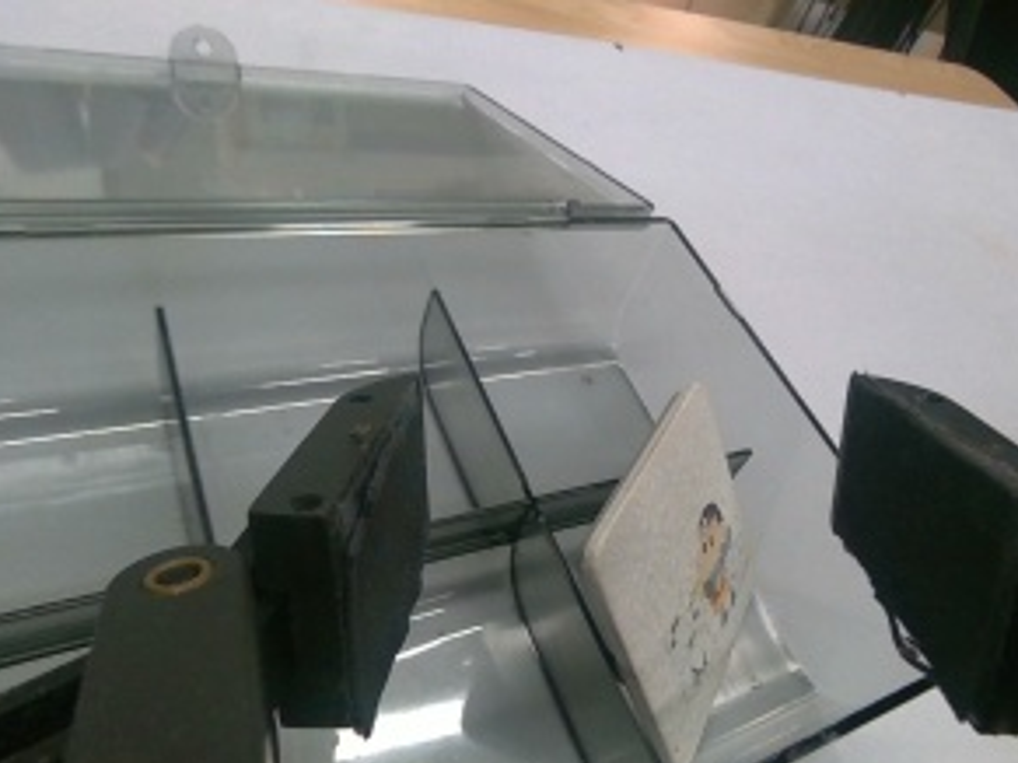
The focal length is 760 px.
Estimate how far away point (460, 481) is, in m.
0.175
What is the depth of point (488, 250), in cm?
20.6
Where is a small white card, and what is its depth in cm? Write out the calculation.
Position in the image: (666, 565)
Edge pixels: (644, 448), (697, 744)
Size in pixels = √((697 − 644)² + (744 − 448)²) = 301 px
Real size ≈ 5.9 cm
Depth = focal length × real size / size in pixels = 760 × 5.9 / 301 = 14.9 cm
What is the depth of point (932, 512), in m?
0.085
